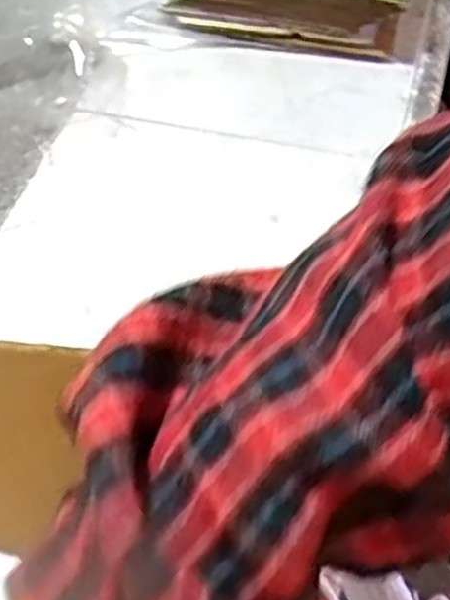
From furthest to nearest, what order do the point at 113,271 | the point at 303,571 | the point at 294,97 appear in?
the point at 294,97, the point at 113,271, the point at 303,571

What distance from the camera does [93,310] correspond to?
23.94 inches

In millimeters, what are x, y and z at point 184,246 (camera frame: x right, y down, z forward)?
(-33, -44, 636)

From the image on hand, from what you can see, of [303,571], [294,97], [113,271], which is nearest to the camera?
[303,571]

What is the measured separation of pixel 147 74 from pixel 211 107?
0.273 ft

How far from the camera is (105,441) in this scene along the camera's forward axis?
0.199m

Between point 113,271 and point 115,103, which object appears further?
point 115,103

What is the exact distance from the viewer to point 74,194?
0.681 m

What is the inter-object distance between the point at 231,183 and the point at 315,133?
10.1 cm

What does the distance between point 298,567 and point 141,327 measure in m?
0.079

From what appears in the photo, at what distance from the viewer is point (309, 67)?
0.765 metres

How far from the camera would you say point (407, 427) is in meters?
0.182

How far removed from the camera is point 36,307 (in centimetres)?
61.4

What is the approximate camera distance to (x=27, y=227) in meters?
0.666

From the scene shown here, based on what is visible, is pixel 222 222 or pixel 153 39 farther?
pixel 153 39

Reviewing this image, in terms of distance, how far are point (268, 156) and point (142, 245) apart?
146 mm

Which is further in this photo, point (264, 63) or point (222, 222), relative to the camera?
point (264, 63)

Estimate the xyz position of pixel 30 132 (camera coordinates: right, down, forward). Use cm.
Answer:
(-18.7, -16.1, 74.9)

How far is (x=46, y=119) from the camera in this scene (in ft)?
2.480

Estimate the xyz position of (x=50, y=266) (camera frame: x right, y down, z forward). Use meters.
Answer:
(-0.141, -0.027, 0.638)

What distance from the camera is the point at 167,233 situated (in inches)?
25.52

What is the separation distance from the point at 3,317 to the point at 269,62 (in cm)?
37.0

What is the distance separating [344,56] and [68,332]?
39.8cm
